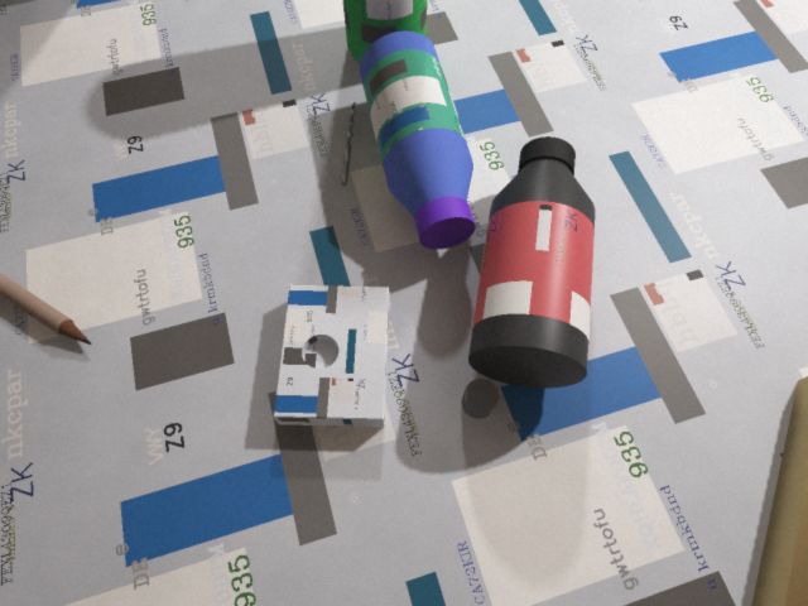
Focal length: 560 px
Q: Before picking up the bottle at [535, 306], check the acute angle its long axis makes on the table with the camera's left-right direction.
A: 79 deg
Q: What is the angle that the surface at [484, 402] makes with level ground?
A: 0 deg
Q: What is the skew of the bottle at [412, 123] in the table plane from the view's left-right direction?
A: 78 deg
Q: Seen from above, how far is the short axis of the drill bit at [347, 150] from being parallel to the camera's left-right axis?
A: 3 deg
